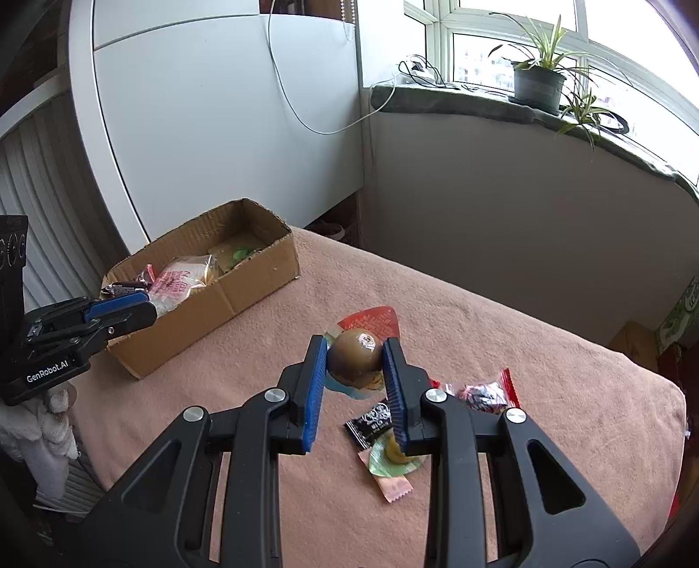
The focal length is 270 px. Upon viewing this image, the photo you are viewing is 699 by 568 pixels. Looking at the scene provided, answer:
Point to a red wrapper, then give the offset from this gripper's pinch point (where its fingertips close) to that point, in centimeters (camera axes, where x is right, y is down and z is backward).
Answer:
(374, 320), offset (1.0, -1.4, -0.4)

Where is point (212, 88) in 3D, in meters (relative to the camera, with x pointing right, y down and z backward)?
(-0.229, -0.309, -0.320)

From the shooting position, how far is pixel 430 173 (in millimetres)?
655

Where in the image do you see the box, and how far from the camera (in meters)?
(210,302), 0.251 meters

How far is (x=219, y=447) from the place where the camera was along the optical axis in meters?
0.061

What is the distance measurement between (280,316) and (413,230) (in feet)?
1.998

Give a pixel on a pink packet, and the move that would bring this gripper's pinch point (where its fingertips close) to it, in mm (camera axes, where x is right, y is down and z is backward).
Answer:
(393, 485), offset (30, 118, -24)

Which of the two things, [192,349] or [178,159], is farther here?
[178,159]

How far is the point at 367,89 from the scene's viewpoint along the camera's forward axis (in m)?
0.602

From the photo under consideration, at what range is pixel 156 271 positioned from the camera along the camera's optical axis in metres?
0.330

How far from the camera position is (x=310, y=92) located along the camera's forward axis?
0.493 m

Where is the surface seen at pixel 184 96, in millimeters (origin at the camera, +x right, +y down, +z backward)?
(-259, -279, -287)

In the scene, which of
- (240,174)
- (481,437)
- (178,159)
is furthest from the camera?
(240,174)

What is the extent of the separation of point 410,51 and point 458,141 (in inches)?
20.69

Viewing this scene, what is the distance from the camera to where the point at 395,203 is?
0.785 metres

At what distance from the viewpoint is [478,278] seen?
2.460 feet

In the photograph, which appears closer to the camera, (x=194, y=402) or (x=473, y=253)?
(x=194, y=402)

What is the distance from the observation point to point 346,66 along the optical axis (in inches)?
21.12

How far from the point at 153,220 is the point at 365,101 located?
600 mm

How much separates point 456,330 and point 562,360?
0.427 feet
